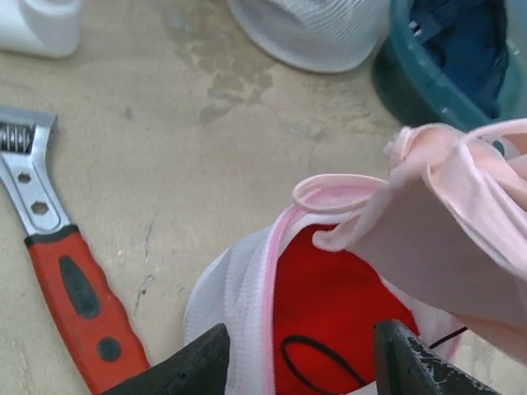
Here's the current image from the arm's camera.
[INFO] the red-handled adjustable wrench at [43, 220] left or right of hand: left
[INFO] TCP approach distance the red-handled adjustable wrench at [43, 220] (cm): 11.5
